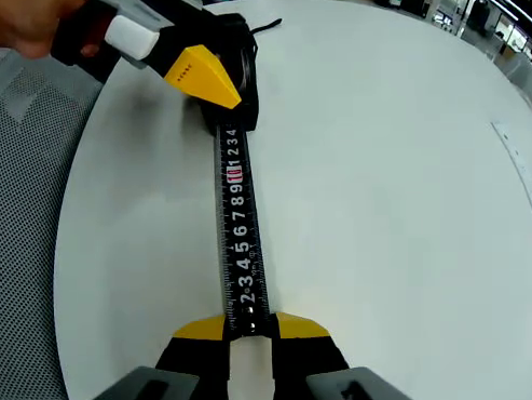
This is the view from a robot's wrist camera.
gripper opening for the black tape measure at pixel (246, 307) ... 2.3 cm
